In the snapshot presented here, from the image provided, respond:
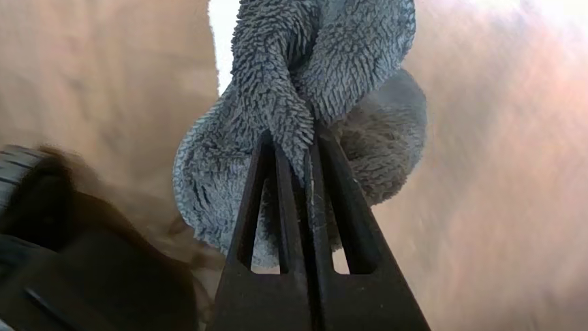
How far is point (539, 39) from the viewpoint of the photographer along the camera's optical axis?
1.302 ft

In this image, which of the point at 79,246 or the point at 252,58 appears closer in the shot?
the point at 252,58

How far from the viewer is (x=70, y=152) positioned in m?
0.52

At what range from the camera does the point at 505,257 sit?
0.52 metres

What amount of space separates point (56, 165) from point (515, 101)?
503 millimetres

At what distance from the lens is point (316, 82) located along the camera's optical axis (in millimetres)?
121

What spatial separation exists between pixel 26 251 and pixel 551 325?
0.59 metres

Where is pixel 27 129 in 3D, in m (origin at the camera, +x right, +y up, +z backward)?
(-0.327, 0.044, -0.509)

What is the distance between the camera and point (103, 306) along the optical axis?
16.04 inches

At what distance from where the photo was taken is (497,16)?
15.41 inches

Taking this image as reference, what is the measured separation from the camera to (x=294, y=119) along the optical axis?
0.367ft

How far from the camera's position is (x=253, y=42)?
0.12 metres

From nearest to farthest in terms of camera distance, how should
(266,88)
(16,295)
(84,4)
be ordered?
(266,88)
(16,295)
(84,4)

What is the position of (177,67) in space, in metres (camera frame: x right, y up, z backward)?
(-0.123, 0.103, -0.448)

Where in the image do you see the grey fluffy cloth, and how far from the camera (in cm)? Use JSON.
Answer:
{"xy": [326, 22], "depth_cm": 12.5}

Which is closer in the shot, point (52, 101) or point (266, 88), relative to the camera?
point (266, 88)

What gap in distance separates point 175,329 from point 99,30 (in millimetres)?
337

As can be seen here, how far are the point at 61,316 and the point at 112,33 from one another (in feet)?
0.91
